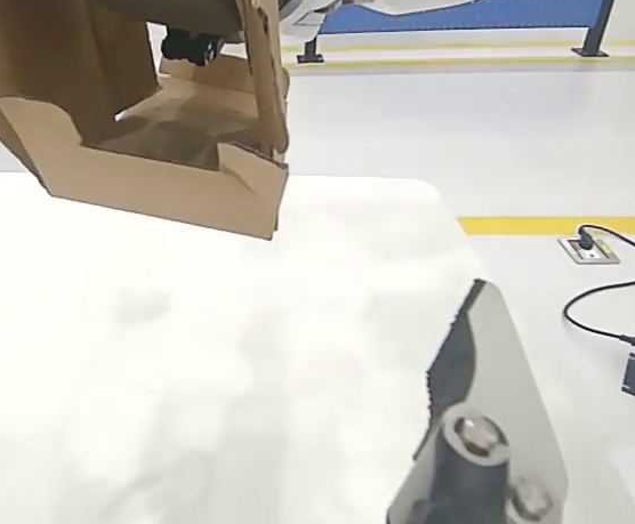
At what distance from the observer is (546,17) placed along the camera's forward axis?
320.1cm

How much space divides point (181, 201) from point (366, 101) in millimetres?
2526

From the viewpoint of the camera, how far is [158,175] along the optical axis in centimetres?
16.5

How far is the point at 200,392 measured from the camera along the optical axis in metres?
0.385

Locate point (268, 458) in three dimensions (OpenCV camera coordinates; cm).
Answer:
(-3.0, 12.5, 34.9)

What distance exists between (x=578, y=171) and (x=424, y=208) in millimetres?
1671

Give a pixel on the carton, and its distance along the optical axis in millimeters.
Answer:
[58, 24], 184 millimeters

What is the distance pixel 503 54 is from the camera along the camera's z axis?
10.678 ft

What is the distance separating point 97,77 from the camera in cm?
21.8

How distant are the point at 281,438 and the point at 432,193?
39.6 cm

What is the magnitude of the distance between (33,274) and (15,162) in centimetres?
178.9

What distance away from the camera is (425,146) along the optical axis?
2209 millimetres

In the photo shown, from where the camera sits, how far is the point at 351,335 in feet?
1.498

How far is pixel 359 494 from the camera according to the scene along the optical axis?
340mm

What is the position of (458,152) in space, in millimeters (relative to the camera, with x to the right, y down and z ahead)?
(509, -404, 2175)

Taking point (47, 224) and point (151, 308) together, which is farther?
point (47, 224)

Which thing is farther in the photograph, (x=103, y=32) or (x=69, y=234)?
(x=69, y=234)

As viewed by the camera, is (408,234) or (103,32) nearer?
(103,32)
